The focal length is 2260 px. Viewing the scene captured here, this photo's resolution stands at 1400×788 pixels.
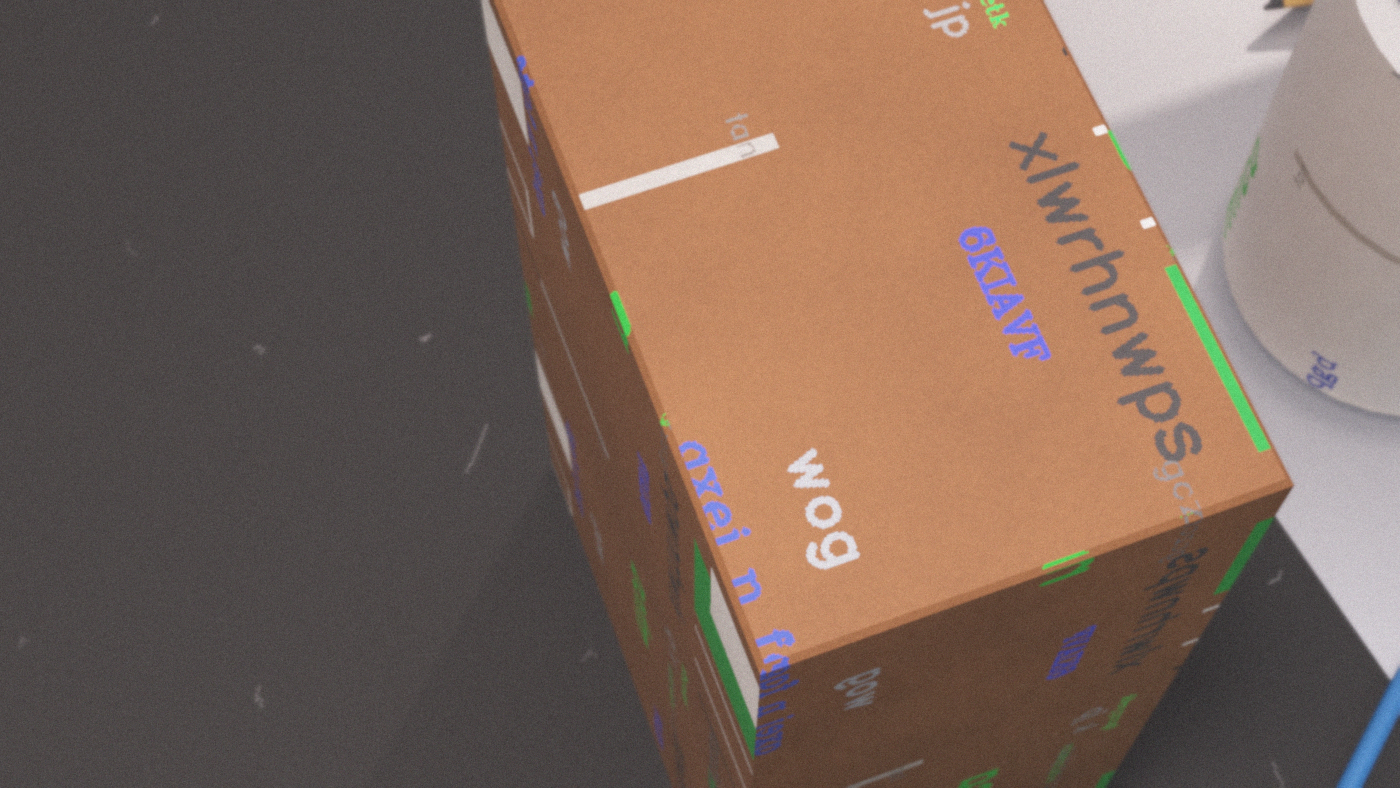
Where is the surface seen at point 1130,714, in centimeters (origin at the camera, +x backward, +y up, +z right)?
(-32.4, -4.6, 6.2)

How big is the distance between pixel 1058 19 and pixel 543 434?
140 mm

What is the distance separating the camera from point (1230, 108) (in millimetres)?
459

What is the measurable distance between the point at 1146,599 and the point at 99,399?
0.23 m

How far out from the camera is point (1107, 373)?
0.25 metres

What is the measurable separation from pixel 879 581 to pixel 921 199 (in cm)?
4.8

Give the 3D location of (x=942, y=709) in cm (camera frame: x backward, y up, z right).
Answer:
(-28.2, -3.9, 3.0)

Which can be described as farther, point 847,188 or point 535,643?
point 535,643

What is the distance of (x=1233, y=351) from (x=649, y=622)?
0.497ft

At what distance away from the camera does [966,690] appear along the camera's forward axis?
27.8cm

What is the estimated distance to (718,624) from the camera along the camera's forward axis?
10.27 inches

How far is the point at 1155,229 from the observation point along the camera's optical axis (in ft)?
0.86

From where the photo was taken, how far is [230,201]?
451 millimetres

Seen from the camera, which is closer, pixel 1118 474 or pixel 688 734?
pixel 1118 474

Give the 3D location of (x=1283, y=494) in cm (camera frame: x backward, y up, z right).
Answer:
(-25.1, -1.1, 6.5)

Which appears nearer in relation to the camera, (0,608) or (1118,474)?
(1118,474)

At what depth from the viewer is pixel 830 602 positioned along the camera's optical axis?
24.3 centimetres

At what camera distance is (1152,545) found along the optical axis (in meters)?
0.25

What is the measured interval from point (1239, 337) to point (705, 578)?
0.21 meters

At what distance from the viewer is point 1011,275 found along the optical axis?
25.9 cm

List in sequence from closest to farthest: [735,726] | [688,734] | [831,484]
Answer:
1. [831,484]
2. [735,726]
3. [688,734]

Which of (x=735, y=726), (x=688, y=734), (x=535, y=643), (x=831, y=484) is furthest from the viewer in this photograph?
(x=535, y=643)

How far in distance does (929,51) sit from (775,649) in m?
0.08
